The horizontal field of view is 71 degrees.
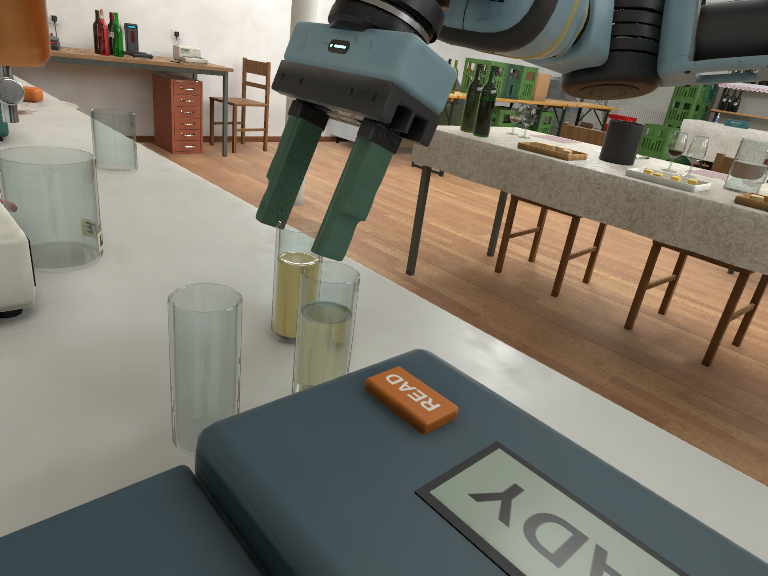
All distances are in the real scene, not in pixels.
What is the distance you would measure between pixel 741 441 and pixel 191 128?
4555 mm

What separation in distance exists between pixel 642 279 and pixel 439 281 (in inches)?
37.78

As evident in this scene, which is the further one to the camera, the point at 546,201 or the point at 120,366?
the point at 546,201

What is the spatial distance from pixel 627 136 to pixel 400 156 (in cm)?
416.2

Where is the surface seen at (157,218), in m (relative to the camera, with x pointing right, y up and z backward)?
(-0.240, 0.074, -0.571)

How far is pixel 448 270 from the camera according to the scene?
2986 millimetres

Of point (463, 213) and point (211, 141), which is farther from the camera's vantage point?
point (211, 141)

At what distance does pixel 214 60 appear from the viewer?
518.2 centimetres

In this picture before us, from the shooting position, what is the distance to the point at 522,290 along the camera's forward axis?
2856mm

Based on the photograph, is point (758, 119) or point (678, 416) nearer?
point (678, 416)

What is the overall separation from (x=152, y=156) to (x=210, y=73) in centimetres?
419.0

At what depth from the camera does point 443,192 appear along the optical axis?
4741 mm

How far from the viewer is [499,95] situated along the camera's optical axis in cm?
555.4

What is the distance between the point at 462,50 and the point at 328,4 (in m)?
2.311

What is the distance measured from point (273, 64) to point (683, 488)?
5.984 metres

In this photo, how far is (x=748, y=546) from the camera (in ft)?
0.839

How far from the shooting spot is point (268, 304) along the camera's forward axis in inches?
16.59

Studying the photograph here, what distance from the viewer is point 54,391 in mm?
293

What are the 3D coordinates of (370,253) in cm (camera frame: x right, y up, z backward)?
(-7.7, 19.7, -307.3)

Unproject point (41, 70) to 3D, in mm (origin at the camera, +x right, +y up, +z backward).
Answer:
(-2733, 1735, -4305)

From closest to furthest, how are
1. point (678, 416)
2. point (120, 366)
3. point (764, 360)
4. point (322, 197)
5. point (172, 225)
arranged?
point (120, 366), point (172, 225), point (678, 416), point (764, 360), point (322, 197)

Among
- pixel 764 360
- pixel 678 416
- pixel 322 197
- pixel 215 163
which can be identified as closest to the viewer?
pixel 678 416

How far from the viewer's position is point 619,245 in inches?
153.88
